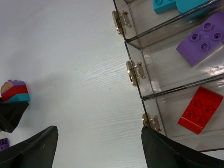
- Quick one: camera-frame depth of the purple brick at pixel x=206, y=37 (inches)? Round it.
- about 8 inches
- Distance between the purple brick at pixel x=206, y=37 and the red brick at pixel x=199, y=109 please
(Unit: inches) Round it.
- about 3 inches
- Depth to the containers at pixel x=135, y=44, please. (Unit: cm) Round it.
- about 25 centimetres
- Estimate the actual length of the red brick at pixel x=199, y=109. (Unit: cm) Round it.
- about 6 centimetres
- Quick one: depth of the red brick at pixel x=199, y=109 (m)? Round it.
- about 0.23 metres
